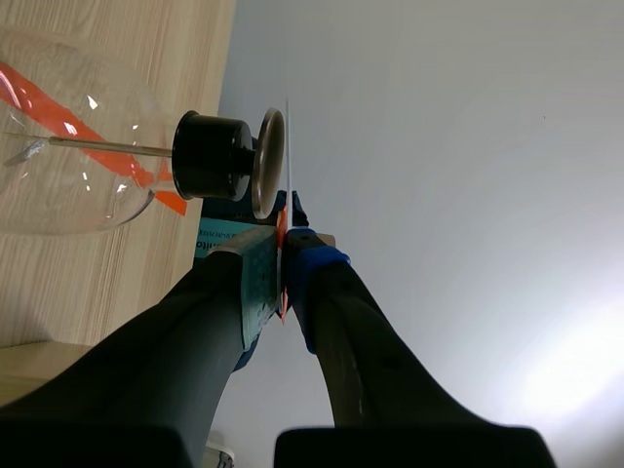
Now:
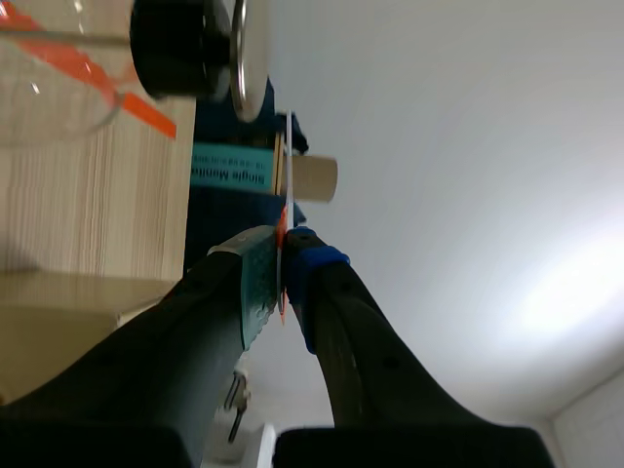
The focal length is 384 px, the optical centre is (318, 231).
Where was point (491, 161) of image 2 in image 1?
[483, 240]
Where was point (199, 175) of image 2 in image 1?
[202, 247]
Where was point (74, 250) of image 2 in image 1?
[83, 320]
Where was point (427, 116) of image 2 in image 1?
[420, 196]
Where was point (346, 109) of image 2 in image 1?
[344, 188]
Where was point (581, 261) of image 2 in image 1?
[579, 341]
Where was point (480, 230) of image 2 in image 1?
[475, 307]
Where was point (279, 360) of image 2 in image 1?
[268, 441]
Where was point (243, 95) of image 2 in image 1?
[260, 197]
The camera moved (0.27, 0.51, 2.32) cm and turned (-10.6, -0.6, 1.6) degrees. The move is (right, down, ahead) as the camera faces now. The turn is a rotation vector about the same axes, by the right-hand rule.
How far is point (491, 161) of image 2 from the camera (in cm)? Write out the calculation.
Same point in image 1: (483, 240)
Lens distortion: small
With the camera's turn undone = (483, 240) rotated by (10.6, 0.6, -1.6) degrees = (489, 163)
Shift in x = 489 - 491 = -2 px, too small to triangulate
Depth by eye ≈ 112.2 cm
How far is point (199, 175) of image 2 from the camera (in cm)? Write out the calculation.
Same point in image 1: (202, 247)
Lens distortion: small
With the camera's turn undone = (202, 247) rotated by (10.6, 0.6, -1.6) degrees = (205, 179)
Shift in x = 205 - 199 = 6 px, too small to triangulate
Depth by eye ≈ 57.6 cm
